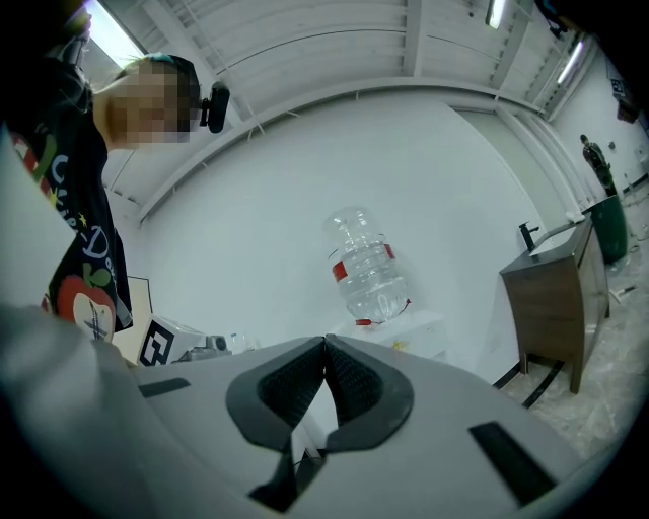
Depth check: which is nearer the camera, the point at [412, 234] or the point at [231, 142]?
The point at [412, 234].
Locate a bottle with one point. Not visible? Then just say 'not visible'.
[367, 267]
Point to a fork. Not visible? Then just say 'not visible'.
not visible
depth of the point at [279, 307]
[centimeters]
Around 81.5 cm.
